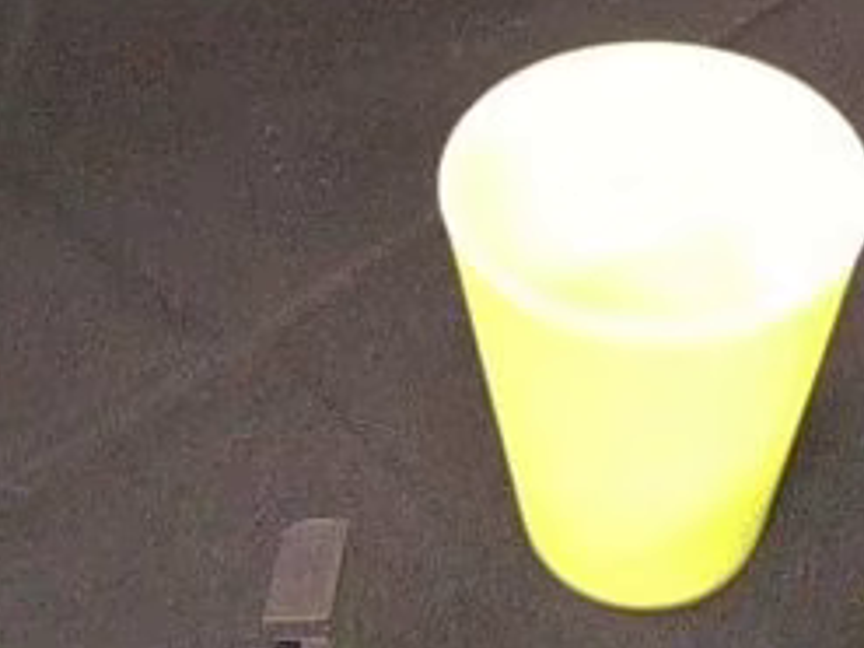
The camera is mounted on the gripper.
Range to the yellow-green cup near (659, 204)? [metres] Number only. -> 0.229
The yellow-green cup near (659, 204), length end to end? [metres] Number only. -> 0.089
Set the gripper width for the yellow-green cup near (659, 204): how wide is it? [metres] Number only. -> 0.055
